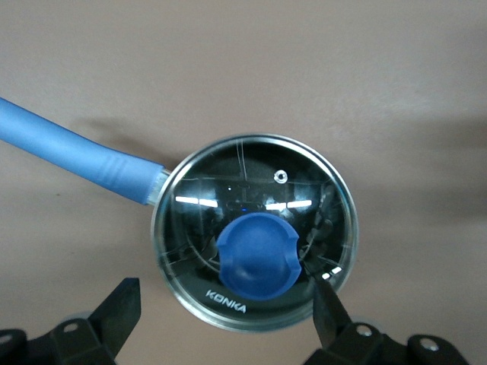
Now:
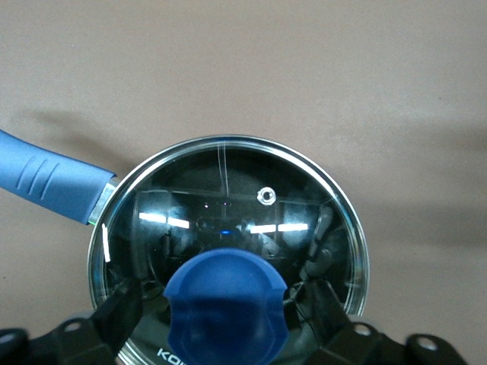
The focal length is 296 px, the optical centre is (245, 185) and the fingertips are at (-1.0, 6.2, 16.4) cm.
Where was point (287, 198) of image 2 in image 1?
[295, 180]
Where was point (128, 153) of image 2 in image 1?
[165, 148]
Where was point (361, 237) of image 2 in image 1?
[354, 208]
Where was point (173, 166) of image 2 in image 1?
[210, 157]
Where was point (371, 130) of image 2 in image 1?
[361, 121]
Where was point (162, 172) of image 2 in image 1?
[201, 164]
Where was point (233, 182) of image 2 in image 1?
[251, 169]
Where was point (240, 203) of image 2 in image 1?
[257, 185]
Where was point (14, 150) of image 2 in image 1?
[94, 151]
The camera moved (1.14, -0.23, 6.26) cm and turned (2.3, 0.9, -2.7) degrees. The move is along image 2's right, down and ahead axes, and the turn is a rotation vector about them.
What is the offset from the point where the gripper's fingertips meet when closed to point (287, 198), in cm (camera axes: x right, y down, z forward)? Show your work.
Same point in image 1: (295, 180)
Lens distortion: small
Without the rotation = (295, 180) rotated by (-2.3, -0.9, 2.7) degrees = (290, 194)
Shift in y = 194 − 198 = -4 px, too small to triangulate
Estimated depth ≈ 17.4 cm
Right of the camera = (x − centre x) × depth / focal length = (287 − 245) × 17.4 / 296 = 2.5 cm
Down from the camera = (y − centre y) × depth / focal length = (198 − 185) × 17.4 / 296 = 0.8 cm
Offset = (right, down, depth) − fingertips = (2.5, 0.8, 17.4) − (-1.0, 6.2, 16.4) = (3.5, -5.4, 1.0) cm
If I closed now, would that point be between the fingertips? no
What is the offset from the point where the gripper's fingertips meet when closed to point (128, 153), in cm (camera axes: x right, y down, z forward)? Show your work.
Same point in image 1: (165, 148)
Lens distortion: small
Without the rotation = (165, 148) rotated by (-2.3, -0.9, 2.7) degrees = (162, 156)
Shift in x = 162 − 128 = 34 px
Pixels from centre = 162 − 245 = -83 px
Depth = (focal length × move right − pixels from centre × move ahead) / shift = (296 × 1.14 − (-83) × 6.26) / 34 = (337.44 − (-519.58)) / 34 = 857.02 / 34 = 25.2 cm
Right of the camera ≈ -10.1 cm
Down from the camera ≈ -2.8 cm
Offset = (right, down, depth) − fingertips = (-10.1, -2.8, 25.2) − (-1.0, 6.2, 16.4) = (-9.1, -9.0, 8.8) cm
If I closed now, would that point be between the fingertips? no
